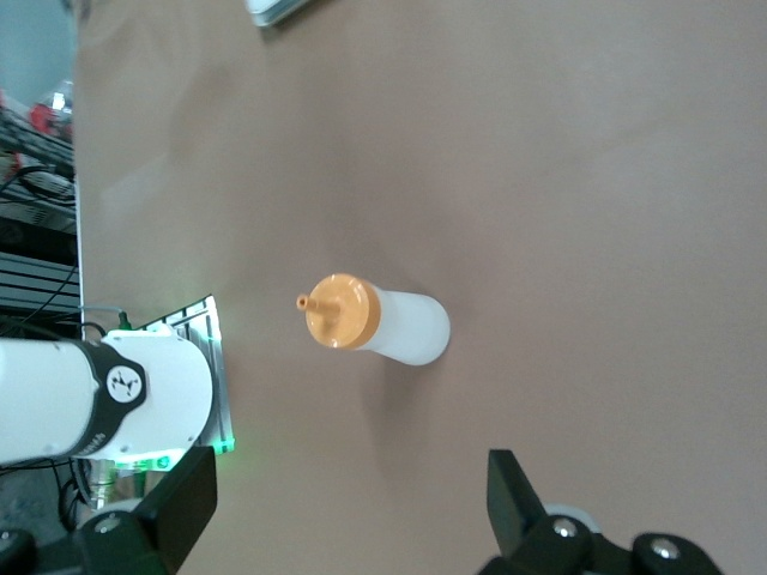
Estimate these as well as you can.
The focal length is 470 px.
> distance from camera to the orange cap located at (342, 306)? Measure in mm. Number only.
325
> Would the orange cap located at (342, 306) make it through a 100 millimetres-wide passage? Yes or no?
Yes.
